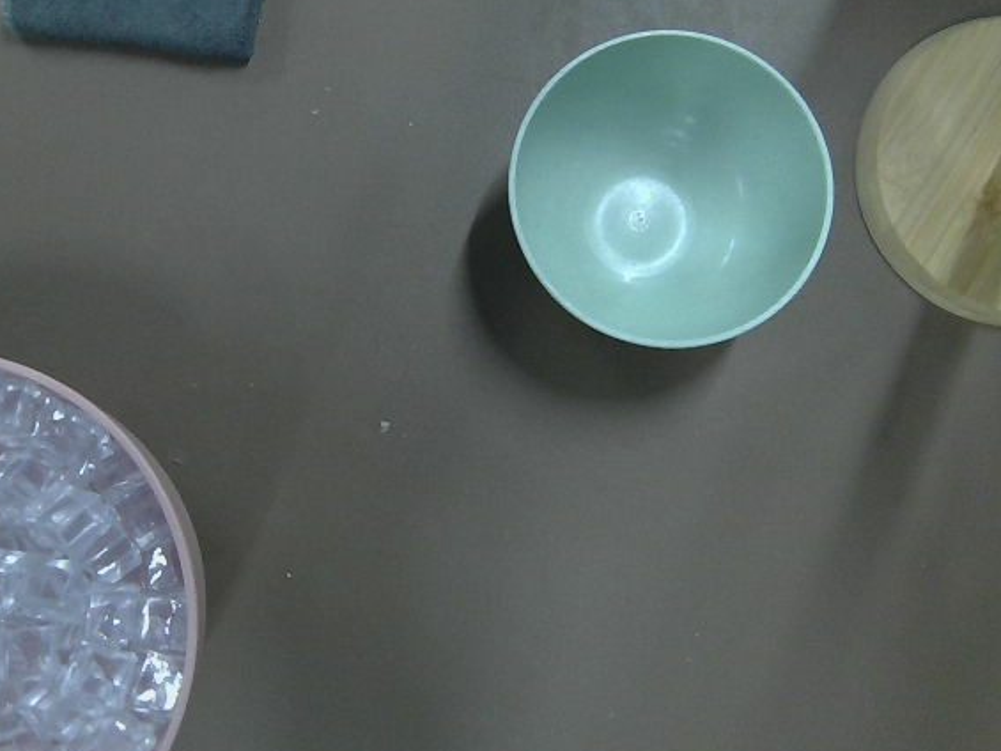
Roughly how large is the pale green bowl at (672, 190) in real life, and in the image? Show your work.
Actual span ≈ 13.3 cm
Edge pixels: (509, 188), (833, 188)
Span in the image = 833 − 509 = 324 px
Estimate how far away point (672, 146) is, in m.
0.380
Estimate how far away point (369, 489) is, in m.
0.385
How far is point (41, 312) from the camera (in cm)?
39.3
